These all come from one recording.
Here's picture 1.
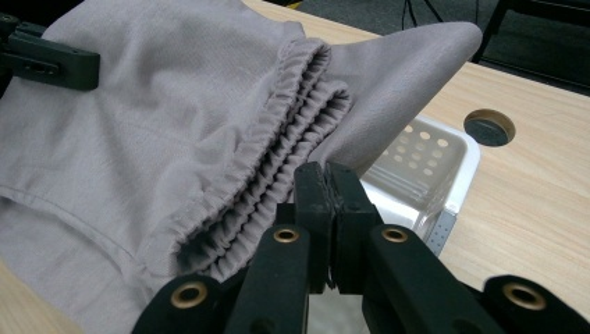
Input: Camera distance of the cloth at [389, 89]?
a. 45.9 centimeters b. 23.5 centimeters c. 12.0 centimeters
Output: c
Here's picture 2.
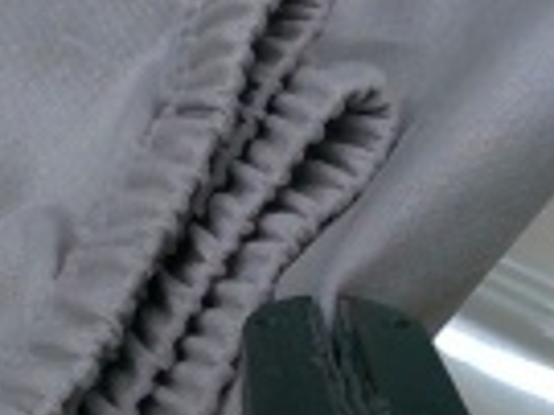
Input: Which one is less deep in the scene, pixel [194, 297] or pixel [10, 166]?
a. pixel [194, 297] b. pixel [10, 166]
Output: a
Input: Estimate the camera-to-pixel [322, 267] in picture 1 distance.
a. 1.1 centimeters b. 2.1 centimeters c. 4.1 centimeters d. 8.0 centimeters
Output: d
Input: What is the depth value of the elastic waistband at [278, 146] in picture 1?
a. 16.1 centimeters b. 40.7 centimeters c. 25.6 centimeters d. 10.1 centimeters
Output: a
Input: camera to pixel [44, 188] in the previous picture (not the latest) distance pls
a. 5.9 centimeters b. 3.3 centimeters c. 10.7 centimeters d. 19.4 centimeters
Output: d
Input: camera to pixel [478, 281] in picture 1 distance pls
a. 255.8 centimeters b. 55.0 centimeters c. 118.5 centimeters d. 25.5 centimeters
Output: d
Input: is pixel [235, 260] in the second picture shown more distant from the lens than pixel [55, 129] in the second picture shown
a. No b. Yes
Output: a
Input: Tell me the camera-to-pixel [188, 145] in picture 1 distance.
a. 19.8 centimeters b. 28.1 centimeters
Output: a
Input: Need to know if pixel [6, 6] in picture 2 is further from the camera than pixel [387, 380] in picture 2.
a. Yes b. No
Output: a
